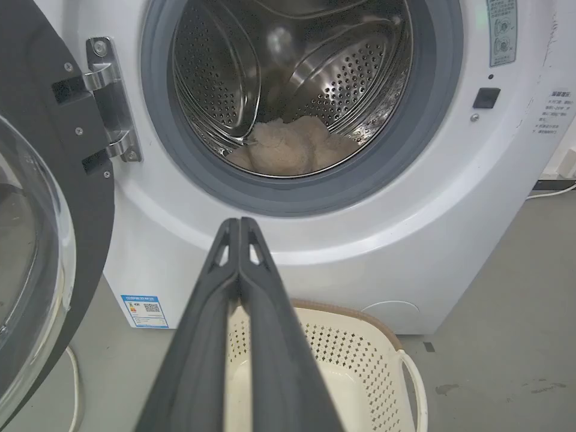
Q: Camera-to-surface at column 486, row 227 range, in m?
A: Roughly 0.430 m.
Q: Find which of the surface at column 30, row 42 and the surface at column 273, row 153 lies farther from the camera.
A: It's the surface at column 273, row 153.
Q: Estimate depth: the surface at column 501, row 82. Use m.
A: Close to 0.326 m.
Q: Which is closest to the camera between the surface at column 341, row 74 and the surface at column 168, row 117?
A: The closer one is the surface at column 168, row 117.
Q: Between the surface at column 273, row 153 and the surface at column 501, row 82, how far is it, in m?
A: 0.336 m
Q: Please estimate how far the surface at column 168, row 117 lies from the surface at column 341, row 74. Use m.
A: About 0.448 m apart.
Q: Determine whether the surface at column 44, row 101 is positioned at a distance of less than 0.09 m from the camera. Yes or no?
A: No.
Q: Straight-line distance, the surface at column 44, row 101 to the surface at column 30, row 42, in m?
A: My estimate is 0.046 m.
